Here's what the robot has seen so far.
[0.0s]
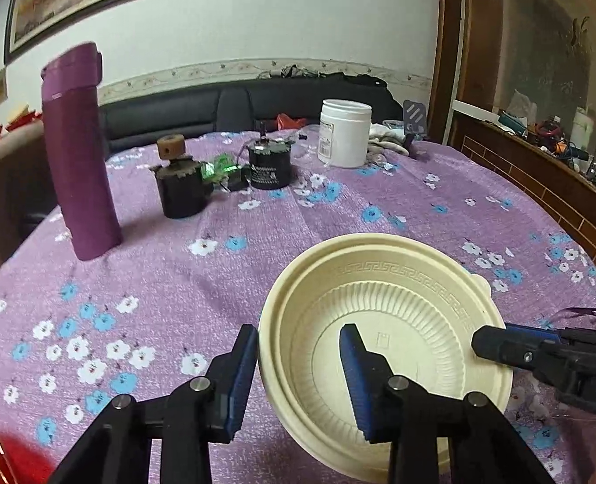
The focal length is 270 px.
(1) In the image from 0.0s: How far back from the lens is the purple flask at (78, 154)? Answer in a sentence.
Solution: The distance from the camera to the purple flask at (78, 154) comes out to 0.181 m.
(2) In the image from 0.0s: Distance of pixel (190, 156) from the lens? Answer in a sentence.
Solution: The photo places pixel (190, 156) at a depth of 0.310 m.
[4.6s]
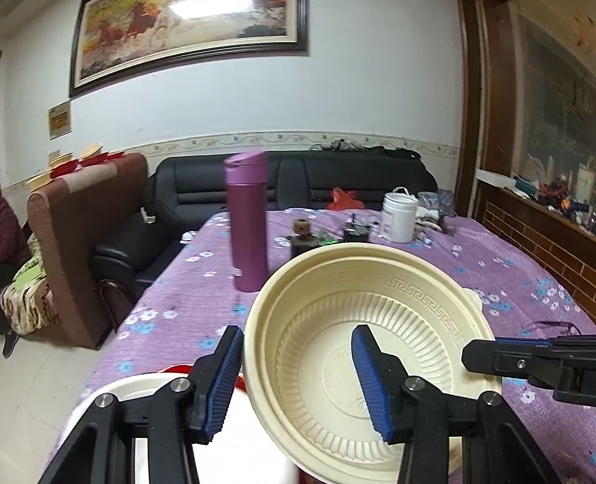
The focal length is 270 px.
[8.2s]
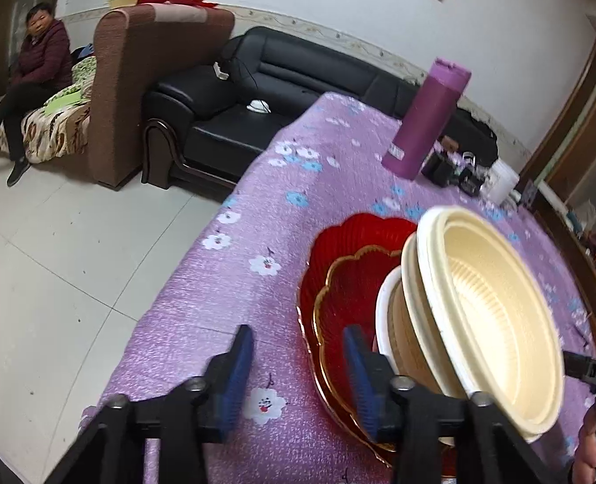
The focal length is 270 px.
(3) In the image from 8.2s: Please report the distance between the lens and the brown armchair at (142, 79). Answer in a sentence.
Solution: Relative to the camera, the brown armchair at (142, 79) sits at a depth of 0.884 m.
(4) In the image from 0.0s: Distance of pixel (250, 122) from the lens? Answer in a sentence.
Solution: Looking through the camera, pixel (250, 122) is about 1.258 m away.
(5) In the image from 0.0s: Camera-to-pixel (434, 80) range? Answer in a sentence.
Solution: As far as I can tell, pixel (434, 80) is 1.266 m from the camera.
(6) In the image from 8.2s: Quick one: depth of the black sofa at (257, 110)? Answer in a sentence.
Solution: The camera is separated from the black sofa at (257, 110) by 1.321 m.
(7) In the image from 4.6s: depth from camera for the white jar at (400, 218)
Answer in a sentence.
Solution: The distance from the camera to the white jar at (400, 218) is 0.605 m.
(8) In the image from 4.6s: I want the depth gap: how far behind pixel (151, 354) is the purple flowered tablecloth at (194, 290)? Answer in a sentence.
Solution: From the camera, the purple flowered tablecloth at (194, 290) is more distant than pixel (151, 354) by 0.139 m.
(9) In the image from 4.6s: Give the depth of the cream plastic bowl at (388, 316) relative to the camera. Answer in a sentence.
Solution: The depth of the cream plastic bowl at (388, 316) is 0.172 m.
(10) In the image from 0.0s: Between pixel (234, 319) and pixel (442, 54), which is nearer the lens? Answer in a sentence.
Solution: Between pixel (442, 54) and pixel (234, 319), the one that comes first in depth is pixel (234, 319).
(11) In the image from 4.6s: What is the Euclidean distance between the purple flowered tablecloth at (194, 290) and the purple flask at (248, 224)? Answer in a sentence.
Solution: The distance separating the purple flowered tablecloth at (194, 290) and the purple flask at (248, 224) is roughly 0.145 m.
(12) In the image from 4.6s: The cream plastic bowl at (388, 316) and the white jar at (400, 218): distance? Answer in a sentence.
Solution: The Euclidean distance from the cream plastic bowl at (388, 316) to the white jar at (400, 218) measures 0.481 m.
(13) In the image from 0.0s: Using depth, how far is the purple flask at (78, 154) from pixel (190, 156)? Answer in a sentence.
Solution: The distance from the purple flask at (78, 154) to pixel (190, 156) is 0.148 m.
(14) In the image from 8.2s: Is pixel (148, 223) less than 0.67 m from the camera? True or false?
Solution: false
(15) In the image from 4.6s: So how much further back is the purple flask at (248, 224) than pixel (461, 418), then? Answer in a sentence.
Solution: The depth of the purple flask at (248, 224) exceeds that of pixel (461, 418) by 0.344 m.
